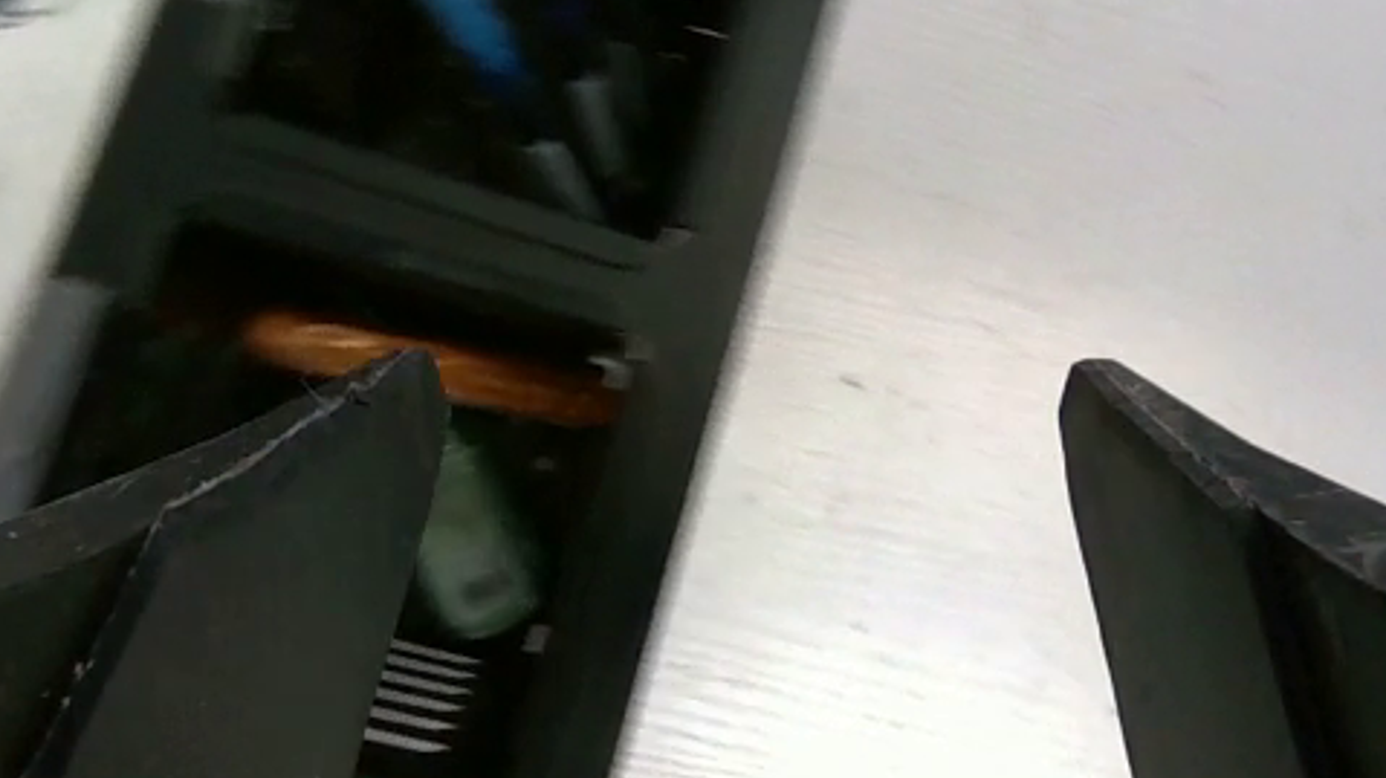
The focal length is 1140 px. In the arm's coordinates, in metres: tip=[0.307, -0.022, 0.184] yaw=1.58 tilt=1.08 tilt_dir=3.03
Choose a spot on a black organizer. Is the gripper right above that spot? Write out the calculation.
Black organizer: at (253, 169)
Where the gripper would land: (711, 396)
Gap right in the picture ≈ -0.074 m
Gap up in the picture ≈ 0.035 m
Picture right, in the arm's axes = (cos(yaw), sin(yaw)) = (cos(1.58), sin(1.58)) = (-0.009, 1.000)
Picture up, in the arm's axes = (-sin(yaw), cos(yaw)) = (-1.000, -0.009)
Move = gap right × picture right + gap up × picture up = -0.074 × (-0.009, 1.000) + 0.035 × (-1.000, -0.009) = (-0.034, -0.074) m
New position = tip + move = (0.307, -0.022) + (-0.034, -0.074) = (0.273, -0.096) m
Length of the move = √((-0.034)² + (-0.074)²) = 0.081 m
Lined up (within 0.02 m)? 0.081 ≥ 0.02, so no
